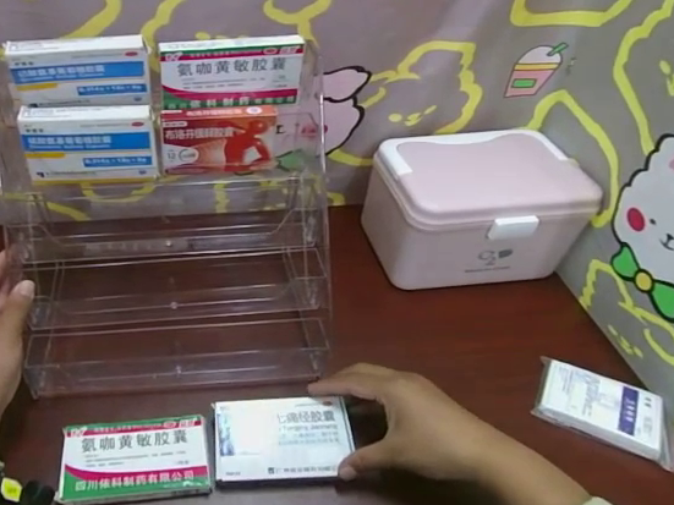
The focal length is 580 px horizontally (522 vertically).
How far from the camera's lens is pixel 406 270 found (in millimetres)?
760

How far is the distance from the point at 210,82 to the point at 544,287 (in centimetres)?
51.9

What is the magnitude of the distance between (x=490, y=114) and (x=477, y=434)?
457 millimetres

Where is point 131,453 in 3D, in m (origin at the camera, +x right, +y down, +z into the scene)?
(-0.192, 0.213, 0.542)

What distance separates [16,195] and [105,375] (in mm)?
230

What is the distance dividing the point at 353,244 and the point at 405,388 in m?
0.300

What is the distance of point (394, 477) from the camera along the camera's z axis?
1.970 feet

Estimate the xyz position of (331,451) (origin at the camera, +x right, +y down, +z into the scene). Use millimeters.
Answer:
(-8, 203, 576)

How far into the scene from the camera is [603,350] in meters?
0.742

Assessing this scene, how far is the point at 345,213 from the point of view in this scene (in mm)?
853

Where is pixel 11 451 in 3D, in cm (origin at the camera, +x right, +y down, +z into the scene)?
(-30.6, 21.5, 51.8)

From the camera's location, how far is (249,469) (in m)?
0.552

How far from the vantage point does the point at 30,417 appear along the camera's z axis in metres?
0.558

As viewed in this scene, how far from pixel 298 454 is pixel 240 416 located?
0.064 meters

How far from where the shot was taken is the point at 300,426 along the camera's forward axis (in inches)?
22.86

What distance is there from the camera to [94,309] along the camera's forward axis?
659 mm

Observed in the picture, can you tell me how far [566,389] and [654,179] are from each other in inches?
9.58

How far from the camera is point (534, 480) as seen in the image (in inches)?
20.06
